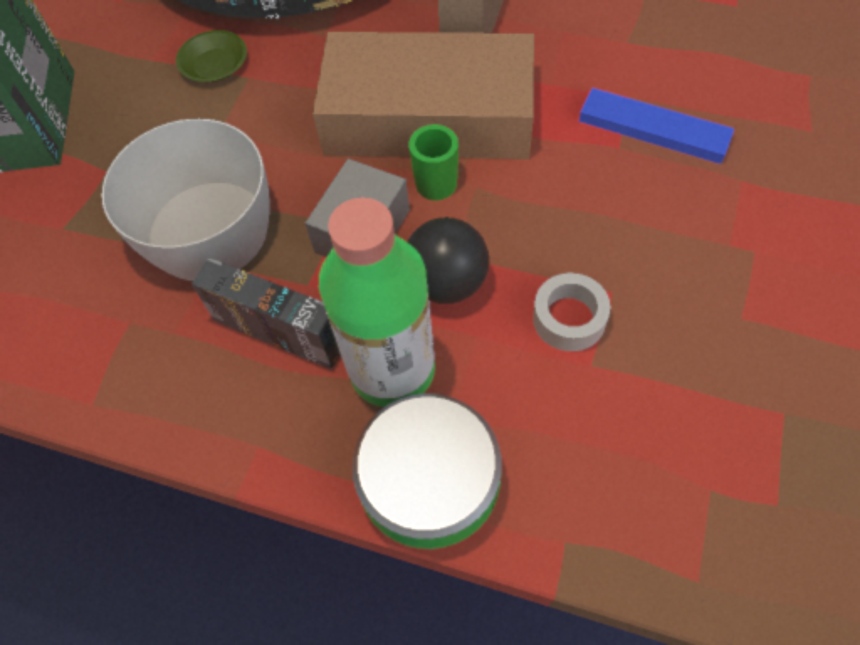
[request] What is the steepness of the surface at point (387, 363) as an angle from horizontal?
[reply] 90 deg
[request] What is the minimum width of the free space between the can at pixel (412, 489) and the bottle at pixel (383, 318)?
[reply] 0.8 cm
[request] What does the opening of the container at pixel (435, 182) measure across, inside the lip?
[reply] 2.5 cm
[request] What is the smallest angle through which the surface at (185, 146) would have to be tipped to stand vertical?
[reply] 8 deg
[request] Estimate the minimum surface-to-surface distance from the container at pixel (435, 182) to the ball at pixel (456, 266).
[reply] 4.1 cm
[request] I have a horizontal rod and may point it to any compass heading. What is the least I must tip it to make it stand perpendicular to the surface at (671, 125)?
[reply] 90 deg
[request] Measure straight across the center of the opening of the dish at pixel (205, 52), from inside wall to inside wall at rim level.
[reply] 5.2 cm
